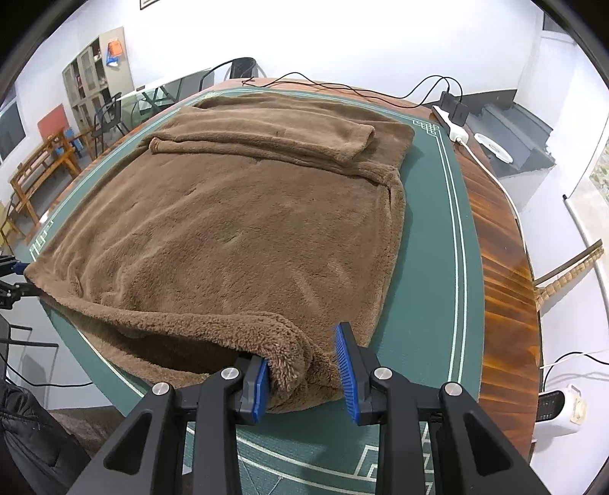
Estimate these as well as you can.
Who's farther from the camera here, the point at (172, 182) or the point at (328, 84)?
The point at (328, 84).
What's the depth of the point at (443, 369) in this frame?
Around 6.7 inches.
In this picture, how far from the camera is the point at (457, 374)?
Around 6.6 inches.
Find the real distance, not the image one, between the point at (172, 182) and the point at (244, 246).
Around 6.6 inches.
The point at (244, 246) — depth?
Around 8.6 inches.
